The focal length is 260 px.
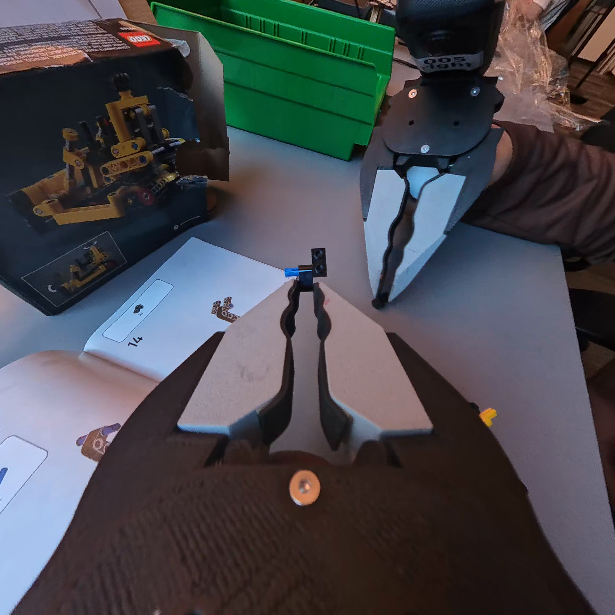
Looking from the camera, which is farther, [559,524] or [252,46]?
[252,46]

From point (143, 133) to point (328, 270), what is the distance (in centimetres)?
16.0

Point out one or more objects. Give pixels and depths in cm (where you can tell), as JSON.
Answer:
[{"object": "blue pin", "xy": [291, 272]}, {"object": "clear plastic bag", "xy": [539, 66]}, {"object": "open instruction booklet", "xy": [186, 299], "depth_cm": 19.5}]

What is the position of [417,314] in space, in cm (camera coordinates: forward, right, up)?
(22.2, 9.5, -0.6)

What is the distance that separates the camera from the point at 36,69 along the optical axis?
0.360 feet

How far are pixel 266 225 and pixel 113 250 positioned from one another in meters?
0.128

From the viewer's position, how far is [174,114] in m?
0.163

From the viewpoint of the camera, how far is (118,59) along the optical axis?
129 mm

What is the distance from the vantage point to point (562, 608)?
0.040 meters

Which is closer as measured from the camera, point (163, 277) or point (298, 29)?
point (163, 277)

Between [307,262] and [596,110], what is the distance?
174.29 inches

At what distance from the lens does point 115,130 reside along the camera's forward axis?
0.146 metres

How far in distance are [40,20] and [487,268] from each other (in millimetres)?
414

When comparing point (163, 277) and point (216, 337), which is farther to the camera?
point (163, 277)

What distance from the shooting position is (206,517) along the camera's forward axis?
0.046 meters

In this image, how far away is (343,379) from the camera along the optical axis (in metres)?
0.077

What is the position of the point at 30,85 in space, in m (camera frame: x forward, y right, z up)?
(0.110, -0.118, 0.095)

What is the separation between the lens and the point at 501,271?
0.269m
